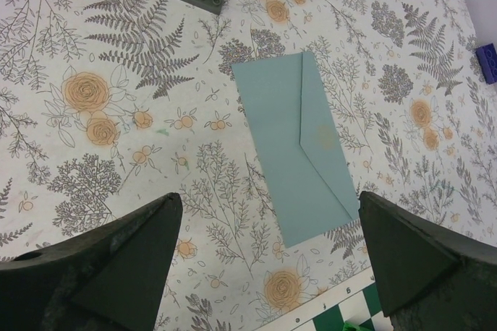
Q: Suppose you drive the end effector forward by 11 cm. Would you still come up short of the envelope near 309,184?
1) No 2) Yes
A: 2)
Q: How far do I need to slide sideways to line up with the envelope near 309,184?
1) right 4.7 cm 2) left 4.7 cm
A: 1)
